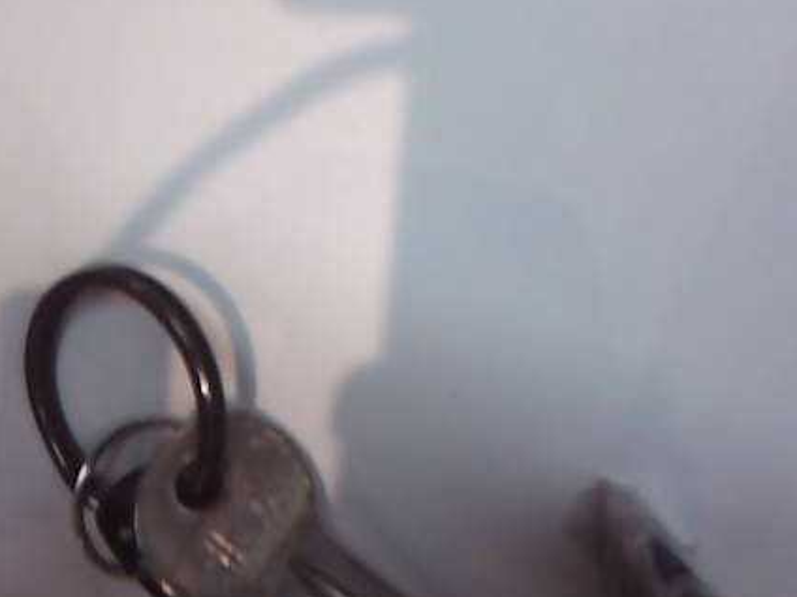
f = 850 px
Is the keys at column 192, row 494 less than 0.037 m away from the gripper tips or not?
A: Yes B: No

A

